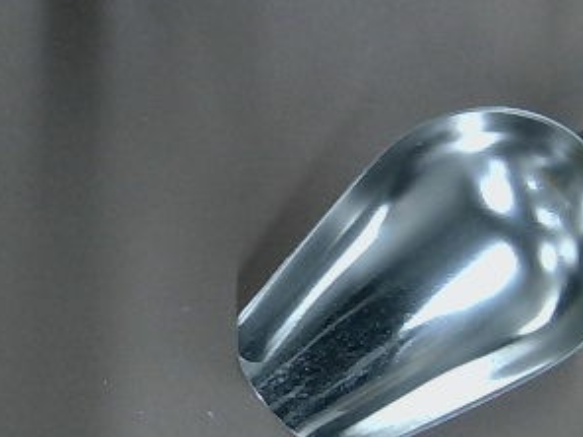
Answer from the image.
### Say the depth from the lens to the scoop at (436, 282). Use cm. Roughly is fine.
34 cm.

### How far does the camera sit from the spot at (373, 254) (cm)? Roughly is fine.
Its depth is about 34 cm.

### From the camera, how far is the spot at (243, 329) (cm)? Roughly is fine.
Around 35 cm.

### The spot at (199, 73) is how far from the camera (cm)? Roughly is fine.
Depth: 37 cm.

